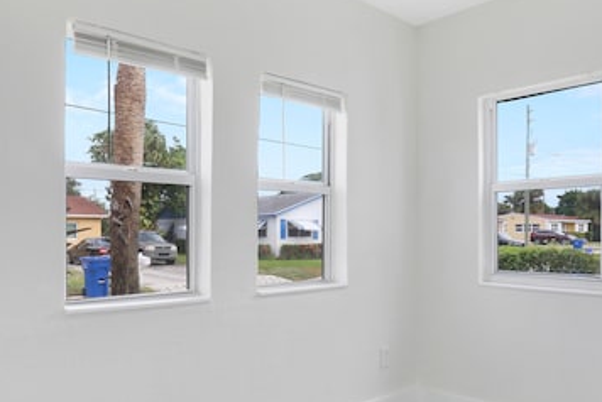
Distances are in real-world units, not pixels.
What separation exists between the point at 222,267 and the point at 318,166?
3.38 feet

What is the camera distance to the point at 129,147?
7.63ft

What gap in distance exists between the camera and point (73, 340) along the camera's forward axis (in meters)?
1.99

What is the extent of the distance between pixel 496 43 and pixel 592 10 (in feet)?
1.79

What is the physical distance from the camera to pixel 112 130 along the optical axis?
229 cm

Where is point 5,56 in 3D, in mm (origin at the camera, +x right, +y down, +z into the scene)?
(-1113, -540, 1894)

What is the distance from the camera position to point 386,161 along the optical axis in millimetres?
3536

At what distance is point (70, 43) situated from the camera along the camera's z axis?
6.98ft

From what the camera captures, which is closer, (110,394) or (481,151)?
(110,394)

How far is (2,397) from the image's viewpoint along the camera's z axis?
5.85 feet

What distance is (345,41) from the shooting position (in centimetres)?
329

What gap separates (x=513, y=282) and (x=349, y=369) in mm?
1200

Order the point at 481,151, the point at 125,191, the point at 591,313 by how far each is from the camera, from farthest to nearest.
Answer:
the point at 481,151 → the point at 591,313 → the point at 125,191

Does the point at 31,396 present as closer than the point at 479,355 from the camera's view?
Yes

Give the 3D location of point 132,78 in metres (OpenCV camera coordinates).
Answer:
(-0.79, -0.56, 2.37)

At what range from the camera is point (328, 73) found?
10.4 ft

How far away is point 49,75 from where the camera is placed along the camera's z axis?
2.00 m

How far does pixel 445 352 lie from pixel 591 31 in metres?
2.15

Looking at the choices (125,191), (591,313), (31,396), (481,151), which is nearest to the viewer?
(31,396)

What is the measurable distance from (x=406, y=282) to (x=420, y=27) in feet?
6.02

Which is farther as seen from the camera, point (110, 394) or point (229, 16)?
point (229, 16)

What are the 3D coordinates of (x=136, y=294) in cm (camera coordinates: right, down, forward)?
(-78, 44, 233)

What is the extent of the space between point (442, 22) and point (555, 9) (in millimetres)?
741
